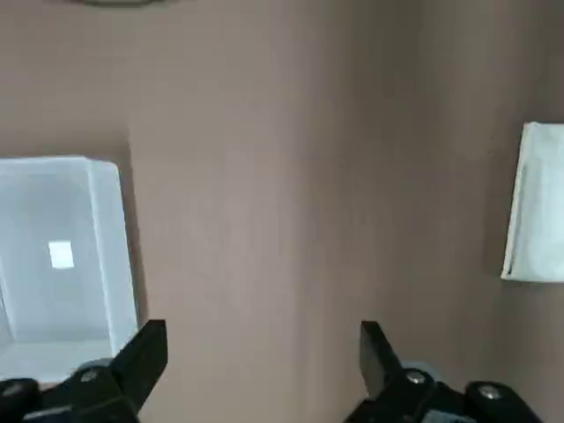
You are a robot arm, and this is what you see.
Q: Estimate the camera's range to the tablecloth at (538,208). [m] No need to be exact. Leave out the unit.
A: 0.56
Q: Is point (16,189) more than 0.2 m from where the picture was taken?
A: Yes.
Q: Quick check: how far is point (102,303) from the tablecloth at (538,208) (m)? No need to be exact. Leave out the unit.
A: 0.75
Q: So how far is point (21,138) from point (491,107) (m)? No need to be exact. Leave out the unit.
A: 0.75
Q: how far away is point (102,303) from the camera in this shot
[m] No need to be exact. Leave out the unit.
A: 0.59
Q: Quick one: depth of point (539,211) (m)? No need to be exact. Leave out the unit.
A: 0.56
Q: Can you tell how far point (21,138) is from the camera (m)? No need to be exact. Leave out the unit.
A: 0.54
